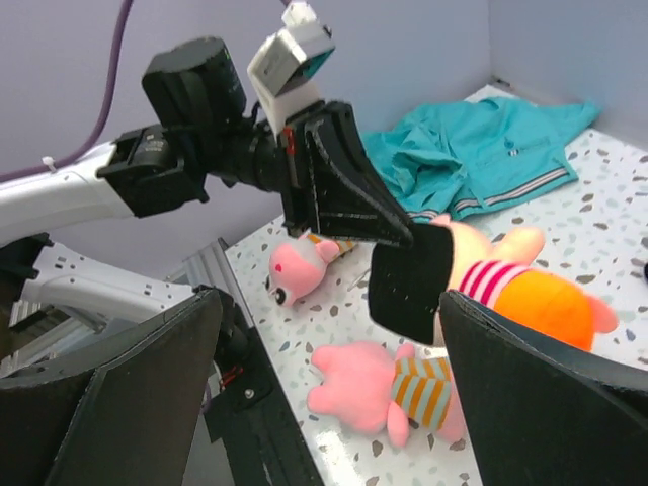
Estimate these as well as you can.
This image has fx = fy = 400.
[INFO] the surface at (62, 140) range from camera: 25.0 inches
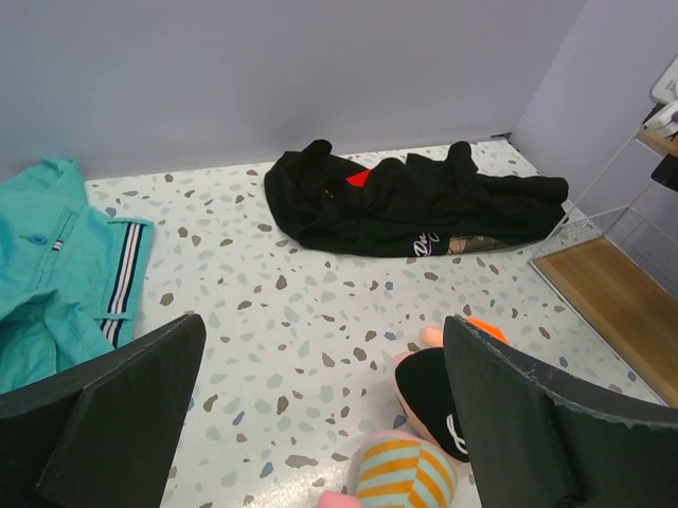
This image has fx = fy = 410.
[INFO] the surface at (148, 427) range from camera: 4.1 inches
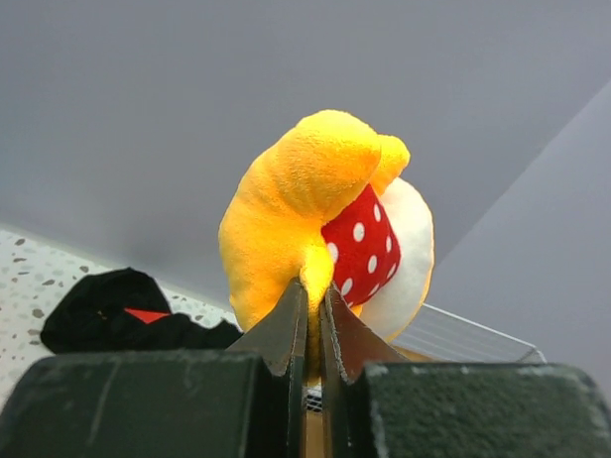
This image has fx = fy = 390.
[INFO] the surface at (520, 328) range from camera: 35.9 inches
